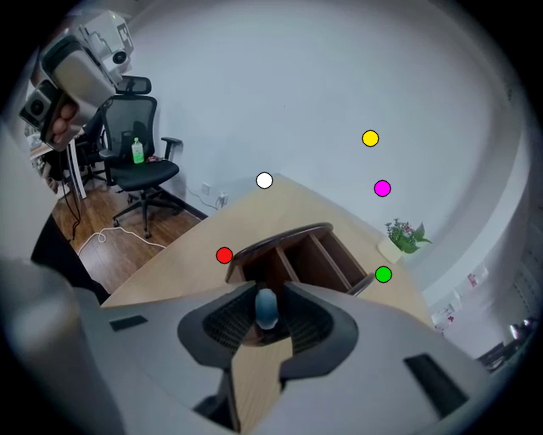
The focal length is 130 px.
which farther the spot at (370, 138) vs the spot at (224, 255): The spot at (370, 138)
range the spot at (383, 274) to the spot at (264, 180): 83.3 centimetres
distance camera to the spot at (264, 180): 85.8 centimetres
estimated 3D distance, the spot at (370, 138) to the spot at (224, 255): 88.7 centimetres
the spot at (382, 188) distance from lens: 62.9 centimetres
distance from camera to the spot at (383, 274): 36.6 centimetres
